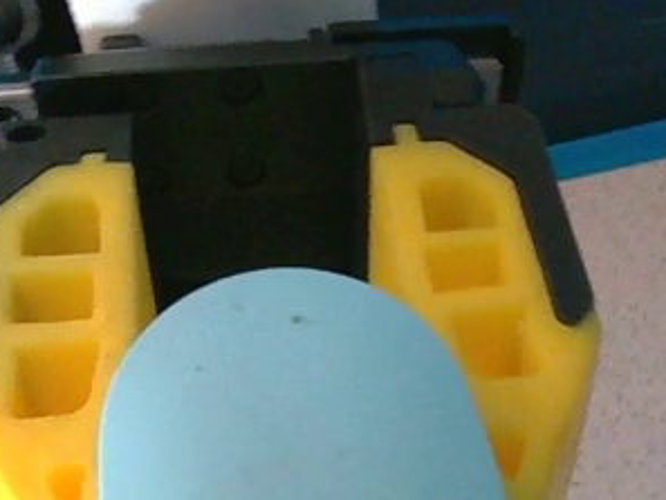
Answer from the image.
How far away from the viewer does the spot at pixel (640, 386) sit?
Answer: around 53.2 centimetres
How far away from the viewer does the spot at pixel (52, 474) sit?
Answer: around 9.7 centimetres
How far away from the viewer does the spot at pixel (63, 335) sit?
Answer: around 10.8 centimetres
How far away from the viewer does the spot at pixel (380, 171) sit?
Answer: around 12.7 centimetres
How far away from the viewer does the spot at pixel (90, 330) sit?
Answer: around 10.9 centimetres
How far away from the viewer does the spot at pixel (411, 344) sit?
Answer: around 8.9 centimetres
